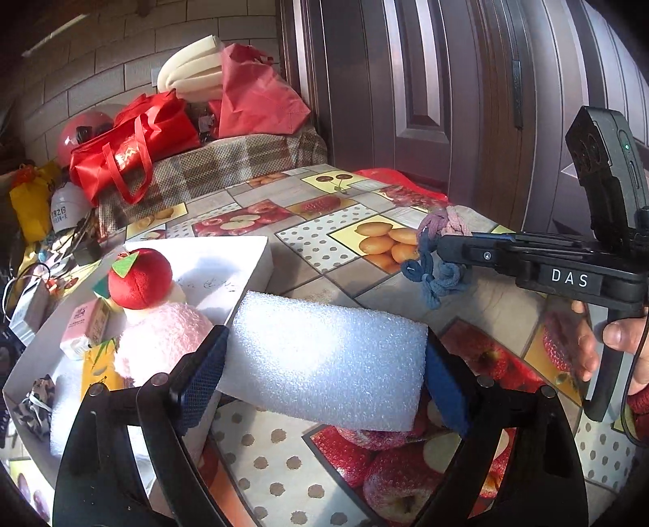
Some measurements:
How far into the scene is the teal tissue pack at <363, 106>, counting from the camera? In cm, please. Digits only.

No teal tissue pack visible

i need the depth for the spot at <253, 425>
In cm, please. Digits only.

13

Find a white box and give the pixel.

<227, 259>

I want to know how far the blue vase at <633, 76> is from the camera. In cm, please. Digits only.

No blue vase visible

I need to know if the spot at <198, 153> is closer than 100 cm to the camera.

Yes

